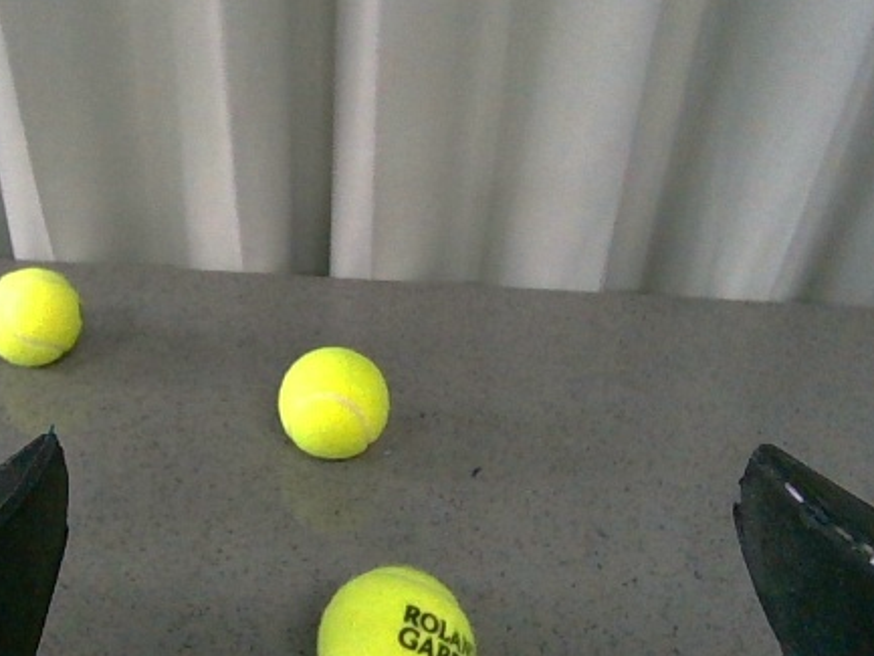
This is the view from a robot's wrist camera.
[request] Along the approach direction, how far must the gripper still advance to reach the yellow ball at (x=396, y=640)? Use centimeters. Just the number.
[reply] 13.2
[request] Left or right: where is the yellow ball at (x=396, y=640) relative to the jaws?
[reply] right
